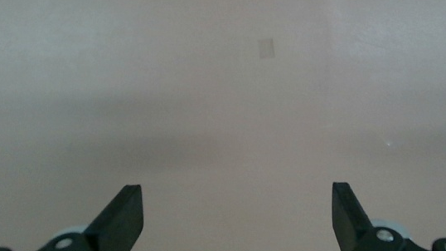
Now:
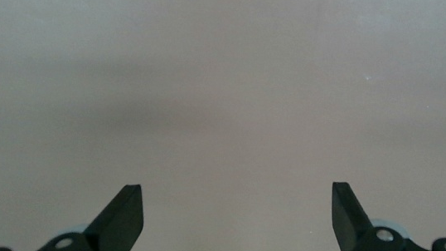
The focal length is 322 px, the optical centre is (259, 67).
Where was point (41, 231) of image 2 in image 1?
out of view
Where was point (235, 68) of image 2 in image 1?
[237, 144]
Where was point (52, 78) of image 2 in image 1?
[27, 172]
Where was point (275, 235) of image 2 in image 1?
out of view
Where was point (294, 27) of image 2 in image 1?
[300, 92]
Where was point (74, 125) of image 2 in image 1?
[53, 226]
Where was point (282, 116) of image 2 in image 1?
[295, 195]
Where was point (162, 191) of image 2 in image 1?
out of view
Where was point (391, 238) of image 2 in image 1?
on the gripper
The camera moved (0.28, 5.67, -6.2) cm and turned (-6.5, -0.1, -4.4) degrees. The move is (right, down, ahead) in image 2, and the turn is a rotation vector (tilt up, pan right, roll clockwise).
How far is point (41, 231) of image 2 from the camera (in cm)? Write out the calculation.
Match in image 1: out of view, so can't triangulate
Estimated depth ≈ 60.7 cm
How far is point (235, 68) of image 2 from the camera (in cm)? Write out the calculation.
Match in image 1: (237, 144)
Lens distortion: small
Corrected for the turn = (237, 144) rotated by (6.5, 0.1, 4.4) degrees = (234, 104)
Shift in y = 104 - 68 = 36 px
Pixels from centre = 104 - 67 = 37 px
Depth = (focal length * move down - pixels from centre * move ahead) / shift = (322 * 5.67 - 37 * (-6.2)) / 36 = (1825.74 - (-229.4)) / 36 = 2055.14 / 36 = 57.1 cm
